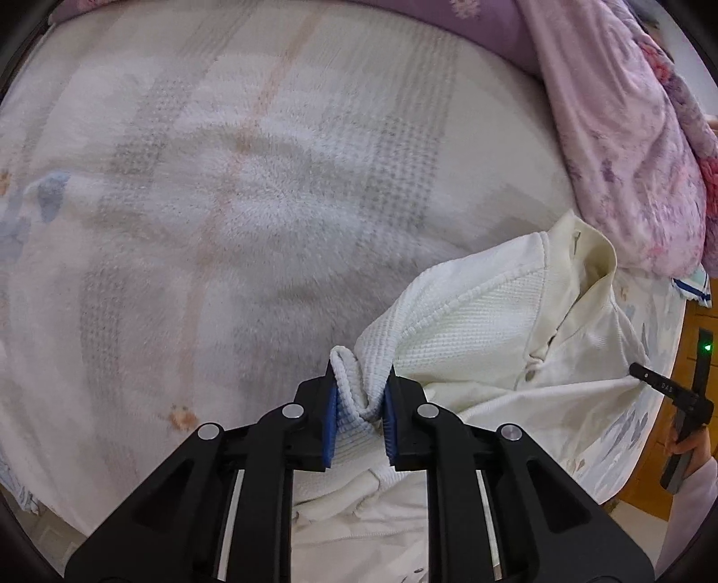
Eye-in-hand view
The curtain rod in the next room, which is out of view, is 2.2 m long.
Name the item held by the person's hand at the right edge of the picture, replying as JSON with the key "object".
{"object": "black hand-held gripper"}
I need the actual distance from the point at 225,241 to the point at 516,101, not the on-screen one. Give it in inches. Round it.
Approximately 13 inches.
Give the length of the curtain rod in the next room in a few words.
2.2 m
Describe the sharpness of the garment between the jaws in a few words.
Fairly sharp and in focus
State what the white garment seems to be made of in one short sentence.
It seems to be made of a soft, textured woven or knitted fabric.
